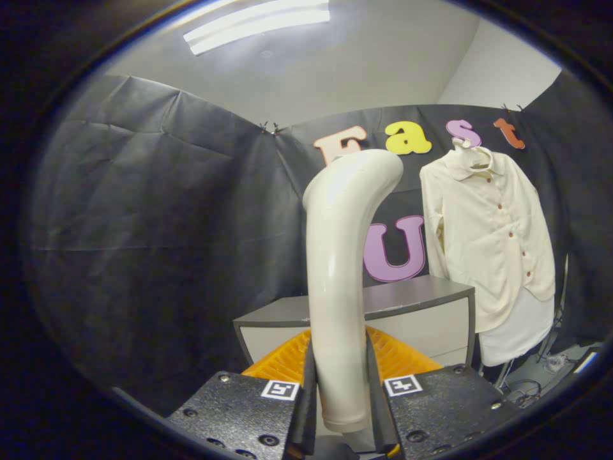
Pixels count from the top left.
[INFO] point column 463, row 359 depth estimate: 10.3 inches
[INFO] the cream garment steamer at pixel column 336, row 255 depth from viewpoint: 4.4 inches
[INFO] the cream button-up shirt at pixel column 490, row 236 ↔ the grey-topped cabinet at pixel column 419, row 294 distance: 11.8 inches
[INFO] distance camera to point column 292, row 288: 29.7 inches
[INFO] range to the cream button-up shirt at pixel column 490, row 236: 16.2 inches
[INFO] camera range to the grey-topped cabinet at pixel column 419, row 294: 14.9 inches
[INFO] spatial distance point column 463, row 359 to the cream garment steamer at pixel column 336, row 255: 17.9 inches
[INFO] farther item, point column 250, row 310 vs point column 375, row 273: Point column 375, row 273
